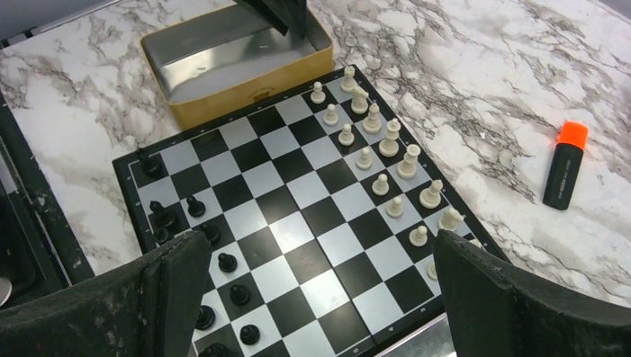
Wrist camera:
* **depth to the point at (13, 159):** 42.5 centimetres
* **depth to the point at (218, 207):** 36.9 centimetres
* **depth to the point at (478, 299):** 10.2 centimetres
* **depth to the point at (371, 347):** 30.4 centimetres
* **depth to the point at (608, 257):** 35.0 centimetres
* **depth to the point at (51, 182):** 40.6 centimetres
